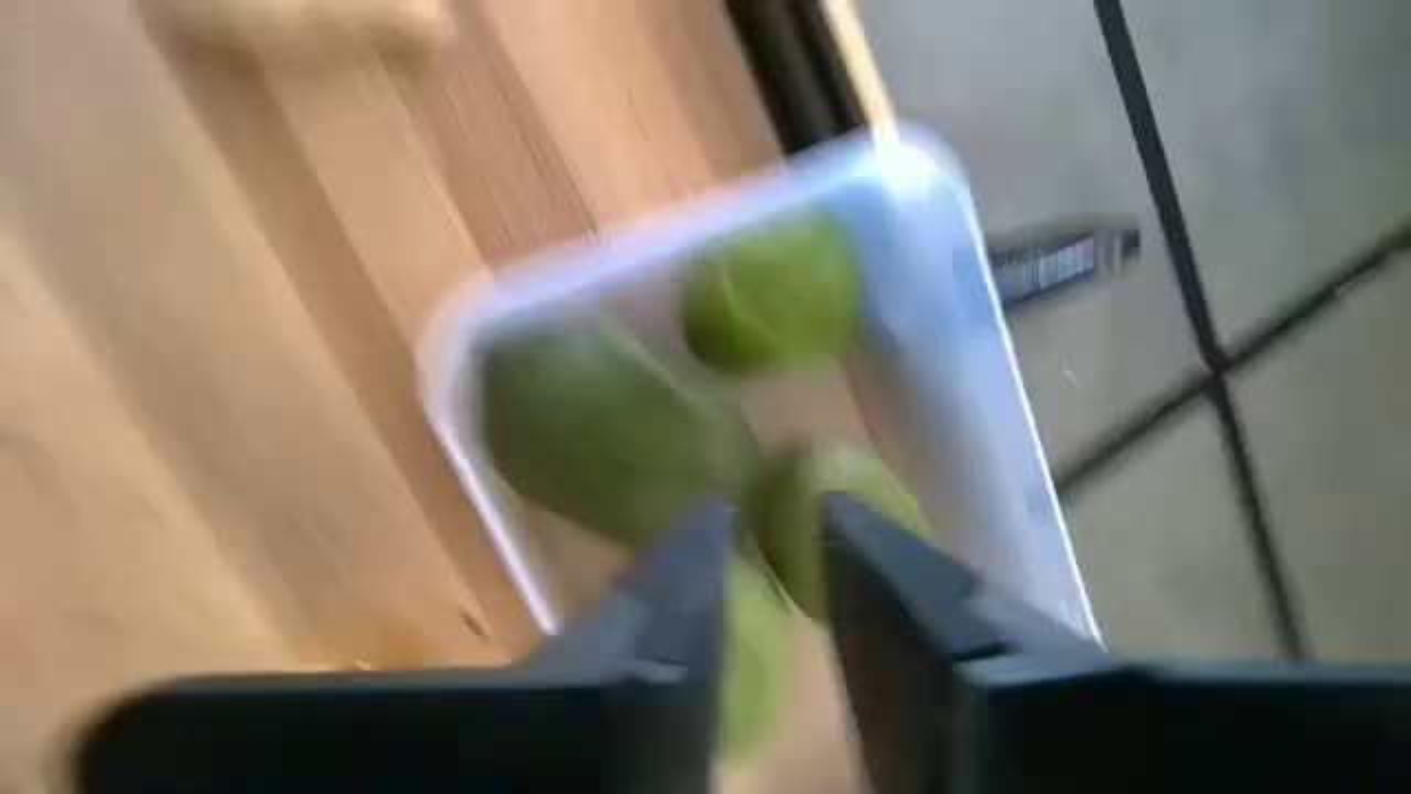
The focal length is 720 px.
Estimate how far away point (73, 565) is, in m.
0.160
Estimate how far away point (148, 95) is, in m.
0.161
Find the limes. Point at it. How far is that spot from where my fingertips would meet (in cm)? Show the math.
Where the fingertips would meet: pixel (790, 522), depth ~ 10.9 cm
Limes: pixel (770, 292), depth ~ 17.8 cm
Ahead = object depth - fingertip depth = 17.8 - 10.9 = 6.9 cm
Right of the fingertips ~ 0.2 cm
Down from the fingertips ~ -4.5 cm
Total distance = sqrt(ahead**2 + right**2 + down**2) = sqrt(6.9**2 + 0.2**2 + (-4.5)**2) = 8.2 cm
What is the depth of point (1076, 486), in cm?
145.6
